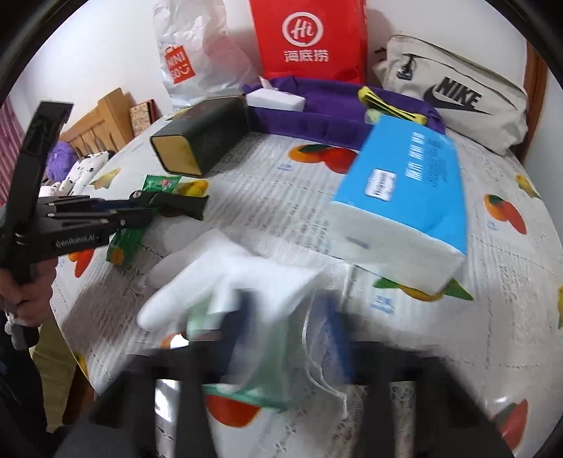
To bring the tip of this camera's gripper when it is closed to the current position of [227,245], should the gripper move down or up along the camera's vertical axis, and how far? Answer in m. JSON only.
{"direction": "up", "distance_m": 0.032}

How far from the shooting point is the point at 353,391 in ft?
0.329

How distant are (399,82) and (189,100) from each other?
487 mm

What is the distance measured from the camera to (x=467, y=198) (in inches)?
7.05

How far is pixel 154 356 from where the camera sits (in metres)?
0.068

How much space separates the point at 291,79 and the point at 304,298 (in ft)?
1.471

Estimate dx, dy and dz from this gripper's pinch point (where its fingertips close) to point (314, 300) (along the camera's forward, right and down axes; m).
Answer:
(0.007, 0.017, 0.003)

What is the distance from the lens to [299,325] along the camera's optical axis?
0.418ft

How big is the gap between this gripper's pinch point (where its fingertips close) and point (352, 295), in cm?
4.5

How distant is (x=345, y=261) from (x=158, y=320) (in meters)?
0.140

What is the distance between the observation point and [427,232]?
98mm

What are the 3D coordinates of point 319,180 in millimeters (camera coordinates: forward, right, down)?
(213, 34, -61)

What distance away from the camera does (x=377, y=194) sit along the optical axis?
4.48 inches

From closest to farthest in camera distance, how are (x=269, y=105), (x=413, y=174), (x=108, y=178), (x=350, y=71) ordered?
(x=413, y=174) < (x=269, y=105) < (x=108, y=178) < (x=350, y=71)

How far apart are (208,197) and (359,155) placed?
0.154 m

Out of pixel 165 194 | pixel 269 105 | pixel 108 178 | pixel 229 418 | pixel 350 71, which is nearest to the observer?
pixel 229 418

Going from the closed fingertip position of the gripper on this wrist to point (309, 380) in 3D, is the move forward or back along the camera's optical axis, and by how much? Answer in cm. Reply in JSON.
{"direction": "back", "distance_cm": 2.1}

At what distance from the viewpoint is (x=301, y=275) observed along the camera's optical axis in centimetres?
13.3

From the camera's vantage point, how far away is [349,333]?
8.2cm

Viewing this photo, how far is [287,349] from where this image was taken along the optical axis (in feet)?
0.388

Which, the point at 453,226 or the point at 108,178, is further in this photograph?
the point at 108,178

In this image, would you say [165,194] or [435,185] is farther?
[165,194]

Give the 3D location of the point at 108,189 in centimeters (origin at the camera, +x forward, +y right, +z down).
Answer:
(27.0, -30.4, -8.6)

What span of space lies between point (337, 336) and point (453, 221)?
9.3 centimetres

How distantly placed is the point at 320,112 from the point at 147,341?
1.249 feet

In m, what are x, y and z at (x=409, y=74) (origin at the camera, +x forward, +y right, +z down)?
(0.270, 0.234, -0.314)

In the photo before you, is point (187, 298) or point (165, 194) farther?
point (165, 194)
